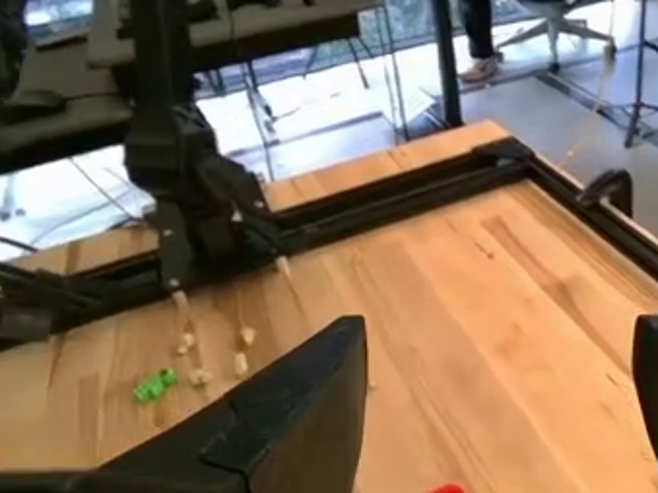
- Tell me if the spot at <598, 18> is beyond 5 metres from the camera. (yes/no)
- No
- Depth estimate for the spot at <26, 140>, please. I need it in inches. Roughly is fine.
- 40 inches
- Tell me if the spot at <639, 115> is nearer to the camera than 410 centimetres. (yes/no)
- Yes
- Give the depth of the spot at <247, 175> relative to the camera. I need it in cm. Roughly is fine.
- 70 centimetres
